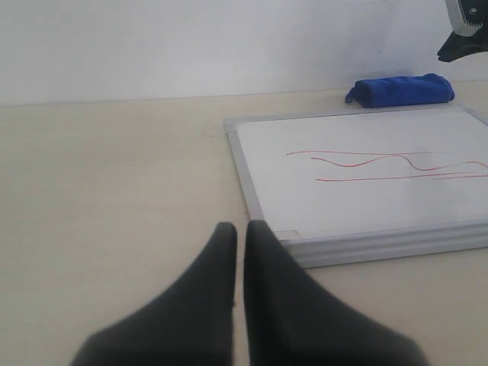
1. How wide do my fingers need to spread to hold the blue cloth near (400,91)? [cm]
I'd put it at 5.0 cm.
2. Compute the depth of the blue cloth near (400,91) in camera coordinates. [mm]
618 mm.
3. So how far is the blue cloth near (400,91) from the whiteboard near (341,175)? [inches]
Around 9.9 in, point to point.
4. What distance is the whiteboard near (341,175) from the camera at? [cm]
The whiteboard near (341,175) sits about 45.7 cm away.
